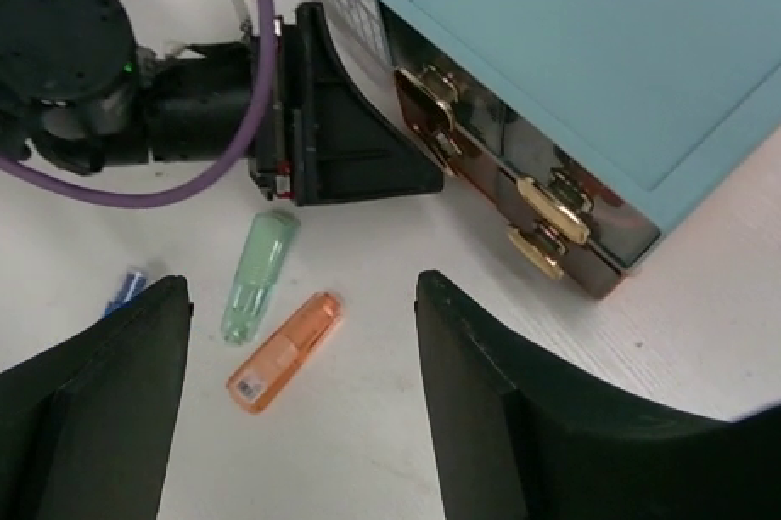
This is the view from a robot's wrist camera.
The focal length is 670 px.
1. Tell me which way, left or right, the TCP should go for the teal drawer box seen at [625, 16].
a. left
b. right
b. right
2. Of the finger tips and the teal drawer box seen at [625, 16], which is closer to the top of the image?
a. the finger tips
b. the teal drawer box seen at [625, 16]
b. the teal drawer box seen at [625, 16]
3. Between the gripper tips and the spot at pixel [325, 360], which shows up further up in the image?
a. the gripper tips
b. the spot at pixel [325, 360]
a. the gripper tips
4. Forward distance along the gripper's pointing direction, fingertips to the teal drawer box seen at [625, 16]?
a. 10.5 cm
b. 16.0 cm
b. 16.0 cm
